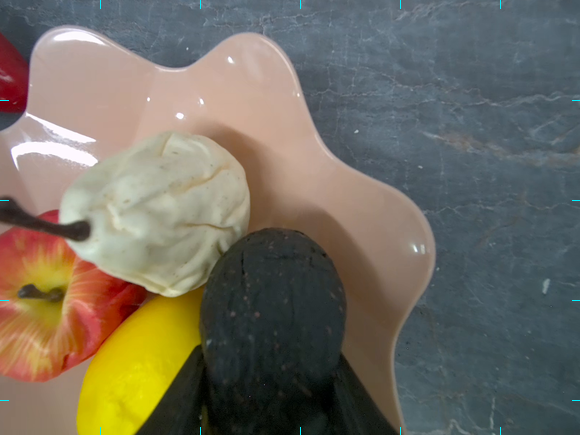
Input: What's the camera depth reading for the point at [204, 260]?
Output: 9.2 cm, roughly.
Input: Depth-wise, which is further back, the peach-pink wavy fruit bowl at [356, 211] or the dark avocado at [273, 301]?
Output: It's the peach-pink wavy fruit bowl.
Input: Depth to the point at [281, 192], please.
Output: About 13.4 cm from the camera.
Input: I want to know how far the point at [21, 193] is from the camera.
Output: Roughly 12.0 cm.
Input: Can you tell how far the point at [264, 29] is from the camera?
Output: Estimated at 17.9 cm.
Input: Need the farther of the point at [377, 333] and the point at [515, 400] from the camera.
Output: The point at [515, 400] is the farther one.
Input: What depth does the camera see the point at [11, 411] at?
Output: I'd estimate 11.2 cm.
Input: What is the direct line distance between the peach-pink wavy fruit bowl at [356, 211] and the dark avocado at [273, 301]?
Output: They're about 5.8 cm apart.
